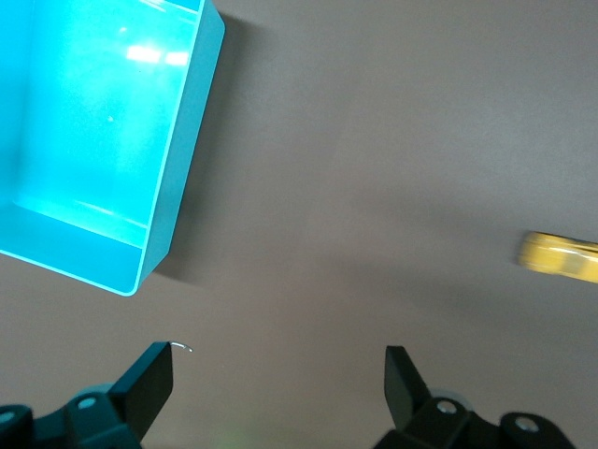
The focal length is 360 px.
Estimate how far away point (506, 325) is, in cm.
47.8
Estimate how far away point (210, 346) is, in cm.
52.0
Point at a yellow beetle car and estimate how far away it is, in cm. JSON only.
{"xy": [547, 253], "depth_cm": 44.6}
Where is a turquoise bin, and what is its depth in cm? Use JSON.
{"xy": [106, 79], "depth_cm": 43.5}
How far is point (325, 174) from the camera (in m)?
0.444
